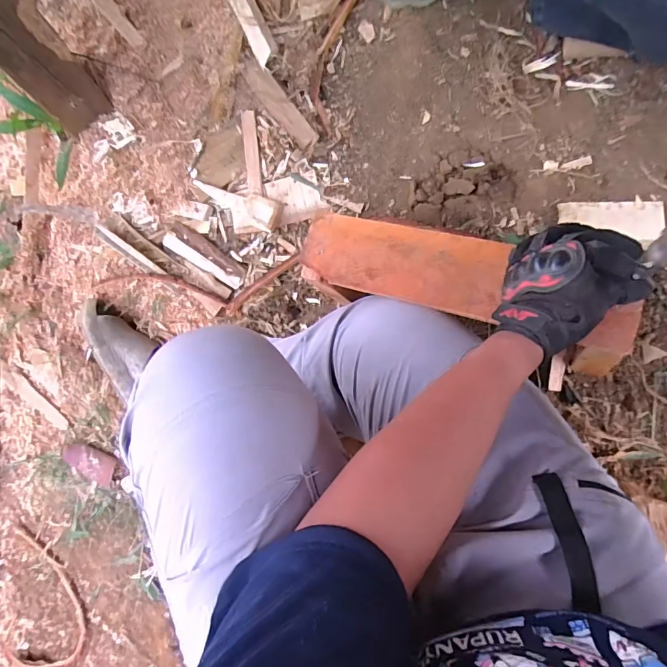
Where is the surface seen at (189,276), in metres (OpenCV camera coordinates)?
(-0.262, -0.102, 0.797)

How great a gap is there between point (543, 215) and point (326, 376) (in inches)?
15.90

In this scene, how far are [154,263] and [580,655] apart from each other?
77.0cm

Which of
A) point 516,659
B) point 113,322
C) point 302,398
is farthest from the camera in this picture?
point 113,322

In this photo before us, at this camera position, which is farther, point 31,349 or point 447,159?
point 31,349

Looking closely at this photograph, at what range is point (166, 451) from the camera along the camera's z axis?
327mm

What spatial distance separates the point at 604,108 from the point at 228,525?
2.404 feet

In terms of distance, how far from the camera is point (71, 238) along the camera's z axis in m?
0.805

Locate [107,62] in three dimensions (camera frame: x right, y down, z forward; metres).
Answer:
(-0.368, -0.441, 0.716)

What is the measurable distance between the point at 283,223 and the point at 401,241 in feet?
0.935

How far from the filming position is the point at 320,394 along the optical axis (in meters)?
0.582

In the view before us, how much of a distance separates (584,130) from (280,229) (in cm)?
48.8

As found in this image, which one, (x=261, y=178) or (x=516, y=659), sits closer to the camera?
(x=516, y=659)

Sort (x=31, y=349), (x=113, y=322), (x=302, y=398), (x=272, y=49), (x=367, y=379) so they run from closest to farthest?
(x=302, y=398), (x=367, y=379), (x=272, y=49), (x=113, y=322), (x=31, y=349)

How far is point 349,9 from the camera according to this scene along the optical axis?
0.715m

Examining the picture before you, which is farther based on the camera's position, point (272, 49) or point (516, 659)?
point (272, 49)

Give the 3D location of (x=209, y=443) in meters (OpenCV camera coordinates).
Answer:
(-0.090, 0.080, 0.319)

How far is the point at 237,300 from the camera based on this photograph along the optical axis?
0.791 metres

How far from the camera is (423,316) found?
507 mm

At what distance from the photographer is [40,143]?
0.833 m

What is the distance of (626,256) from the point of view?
42.9cm

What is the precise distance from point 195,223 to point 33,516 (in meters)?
0.697

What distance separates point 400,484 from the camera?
0.315m
